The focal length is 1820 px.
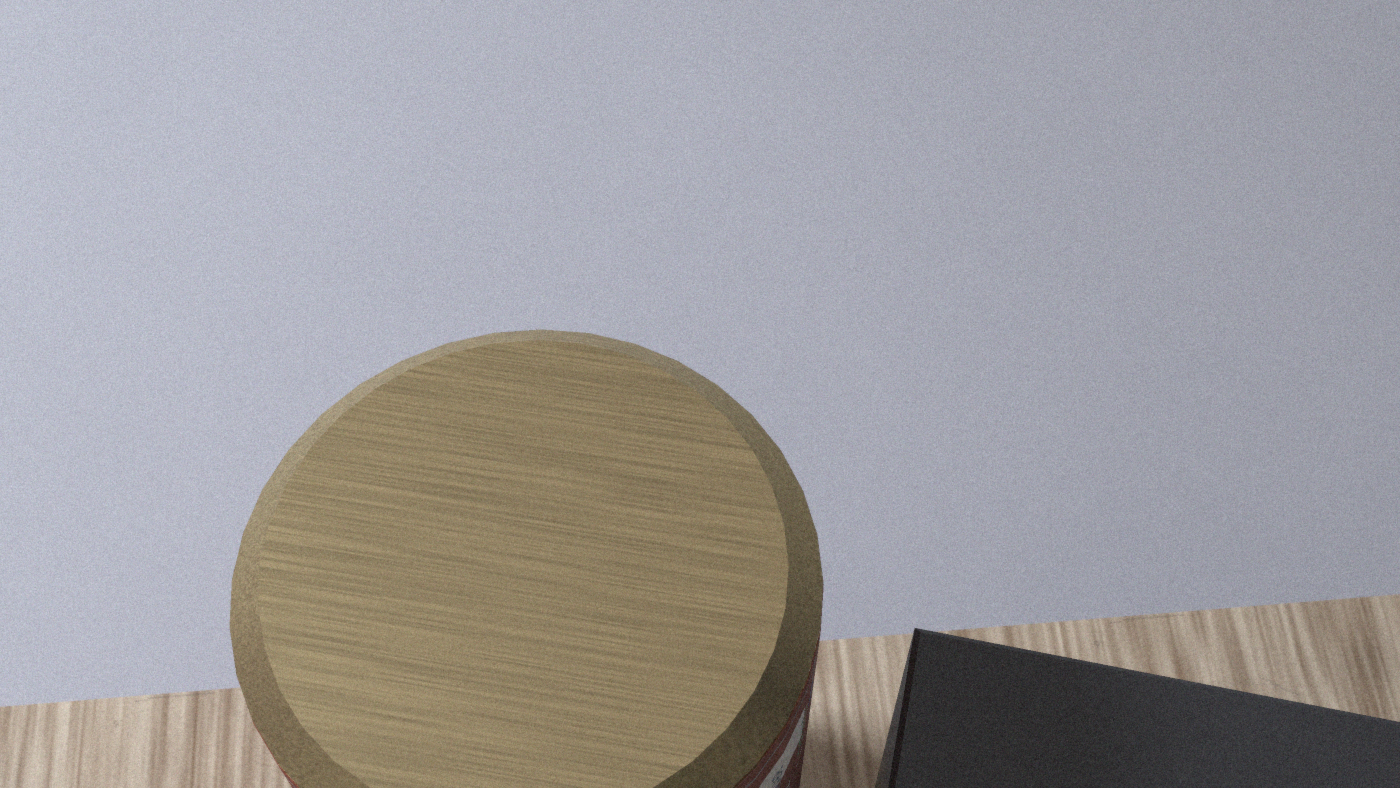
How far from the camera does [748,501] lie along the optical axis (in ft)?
0.665

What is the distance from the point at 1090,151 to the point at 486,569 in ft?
0.726

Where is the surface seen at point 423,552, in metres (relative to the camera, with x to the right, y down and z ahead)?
(-0.030, 0.017, 0.200)

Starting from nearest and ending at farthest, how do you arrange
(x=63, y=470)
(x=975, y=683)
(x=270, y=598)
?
(x=270, y=598)
(x=975, y=683)
(x=63, y=470)

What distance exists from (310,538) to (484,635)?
0.023 m

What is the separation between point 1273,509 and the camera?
0.338 m

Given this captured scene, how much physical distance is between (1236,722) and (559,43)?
0.760ft

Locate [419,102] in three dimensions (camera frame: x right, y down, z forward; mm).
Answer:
(-60, -62, 388)

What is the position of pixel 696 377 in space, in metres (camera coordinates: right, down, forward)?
(0.000, -0.002, 0.214)

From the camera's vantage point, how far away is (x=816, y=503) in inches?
13.36

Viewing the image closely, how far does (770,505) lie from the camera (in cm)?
20.2

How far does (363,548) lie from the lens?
0.200m

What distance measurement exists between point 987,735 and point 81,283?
0.737 ft

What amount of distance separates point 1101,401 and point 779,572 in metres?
0.167

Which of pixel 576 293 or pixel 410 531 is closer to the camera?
pixel 410 531

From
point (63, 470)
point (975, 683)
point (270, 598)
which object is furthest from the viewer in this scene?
point (63, 470)

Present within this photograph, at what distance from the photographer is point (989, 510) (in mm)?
338

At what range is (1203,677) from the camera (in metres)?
0.321

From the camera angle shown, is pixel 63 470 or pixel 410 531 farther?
pixel 63 470

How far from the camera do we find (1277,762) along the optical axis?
0.217 meters

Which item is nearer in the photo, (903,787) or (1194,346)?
(903,787)

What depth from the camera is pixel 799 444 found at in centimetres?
34.6

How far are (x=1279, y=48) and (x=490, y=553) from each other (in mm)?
262
